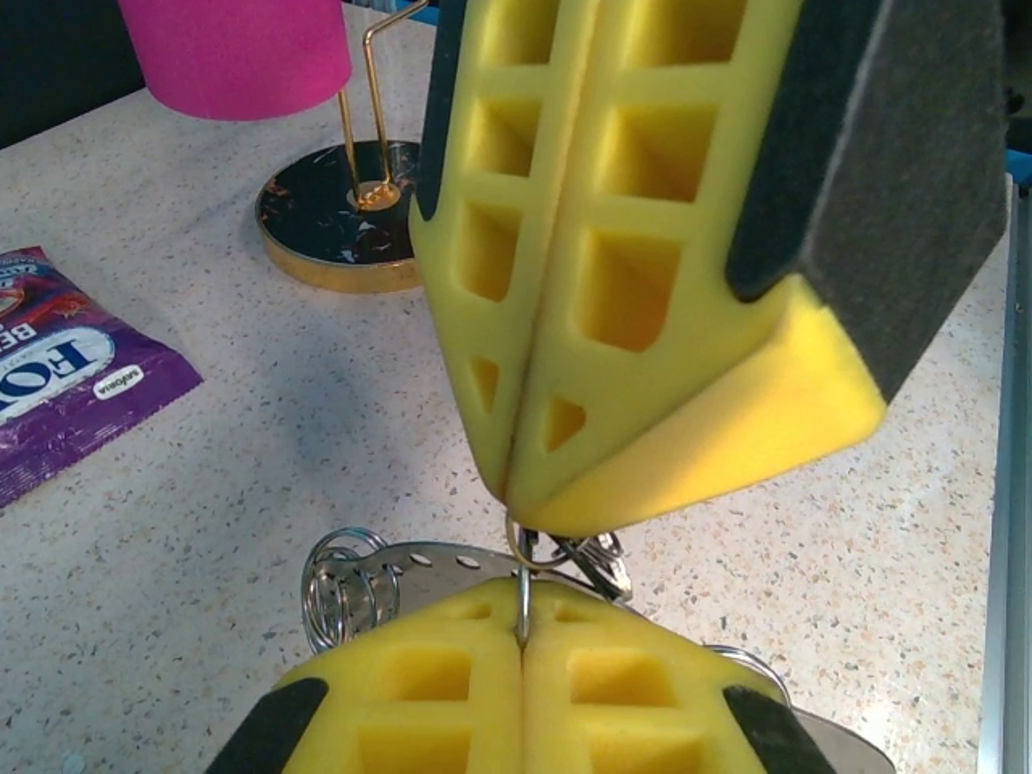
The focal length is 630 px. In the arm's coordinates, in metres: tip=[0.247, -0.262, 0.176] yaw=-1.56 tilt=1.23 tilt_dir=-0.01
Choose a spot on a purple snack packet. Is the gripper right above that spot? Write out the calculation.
Purple snack packet: pixel (84, 378)
Where the gripper would land: (524, 616)
Offset right in the picture: about -0.212 m
Offset up in the picture: about 0.171 m
Picture right, in the arm's axes = (cos(yaw), sin(yaw)) = (cos(-1.56), sin(-1.56)) = (0.011, -1.000)
Picture up, in the arm's axes = (-sin(yaw), cos(yaw)) = (1.000, 0.011)
Move = offset right * picture right + offset up * picture up = -0.212 * (0.011, -1.000) + 0.171 * (1.000, 0.011) = (0.169, 0.214) m
Goal = tip + move = (0.247, -0.262) + (0.169, 0.214) = (0.416, -0.048) m
Distance to move = sqrt(0.169^2 + 0.214^2) = 0.273 m
Lined up (within 0.02 m)? 0.273 >= 0.02, so no
